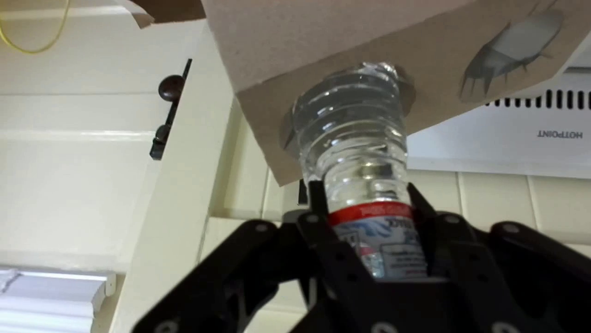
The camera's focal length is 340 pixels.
Input: Tell me the distance from the camera to the point at (536, 237). Round it. Spell it out.
Output: Eleven centimetres.
Input: Please tell me the depth of the point at (329, 238) as seen from the camera. Round it. Spell it out.
Output: Eleven centimetres.
Input: What is the distance between the camera and the point at (575, 154)? Round it. Spell it out.
Output: Thirty-seven centimetres.
Input: Who's farther from the camera here, the point at (121, 249) or the point at (463, 211)?
Output: The point at (121, 249).
Input: Depth reading at the point at (534, 103)? Round it. Spell it out.
Output: Thirty-eight centimetres.
Input: Compute the depth of the point at (133, 305) in camera coordinates. Round it. Spell it out.
Output: Forty centimetres.
Input: Compute the norm of the vector from the point at (536, 237) to the point at (575, 154). Round it. Spell it out.
Output: Thirty-four centimetres.
